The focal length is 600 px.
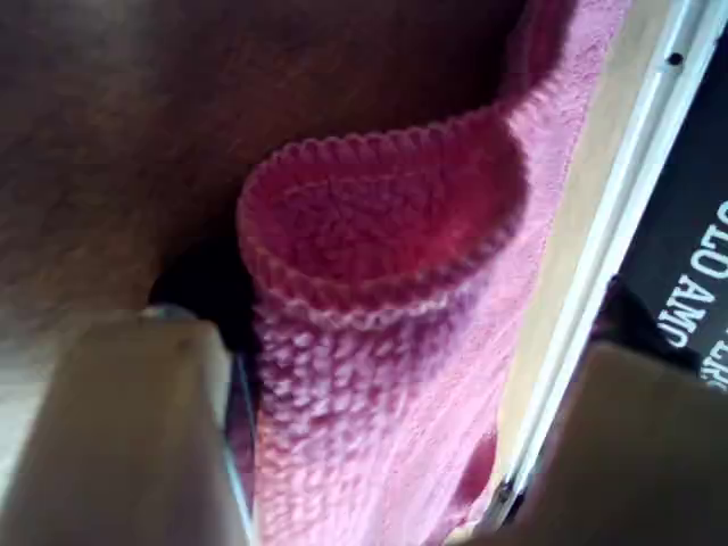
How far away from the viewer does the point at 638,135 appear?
0.31 metres

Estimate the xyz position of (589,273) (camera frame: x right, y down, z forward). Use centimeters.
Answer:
(16.3, -0.6, 38.9)

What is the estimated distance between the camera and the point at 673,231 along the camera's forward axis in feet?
1.39

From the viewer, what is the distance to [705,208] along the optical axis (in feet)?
1.30

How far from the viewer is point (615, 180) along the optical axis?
0.33 m

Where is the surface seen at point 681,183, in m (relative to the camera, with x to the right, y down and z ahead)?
(0.229, -0.066, 0.396)

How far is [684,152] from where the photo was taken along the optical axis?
38.3cm

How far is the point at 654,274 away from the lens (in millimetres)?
458

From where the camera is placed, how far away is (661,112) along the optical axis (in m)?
0.29

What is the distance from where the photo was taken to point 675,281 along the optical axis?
45.0 centimetres

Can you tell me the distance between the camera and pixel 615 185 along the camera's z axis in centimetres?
33.3
